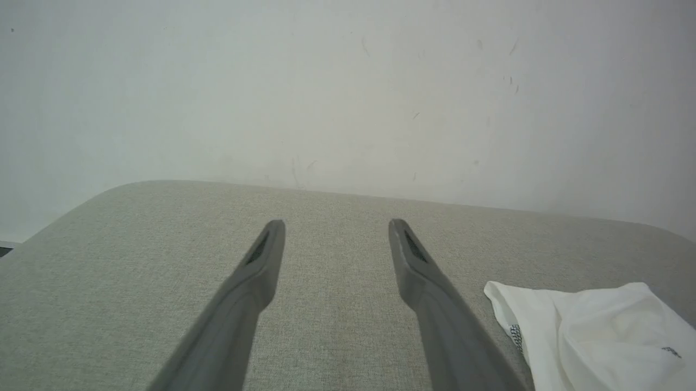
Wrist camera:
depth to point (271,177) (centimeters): 60.7
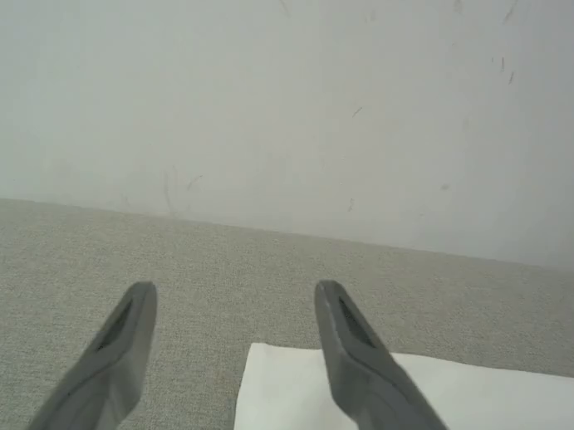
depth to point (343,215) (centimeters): 62.2
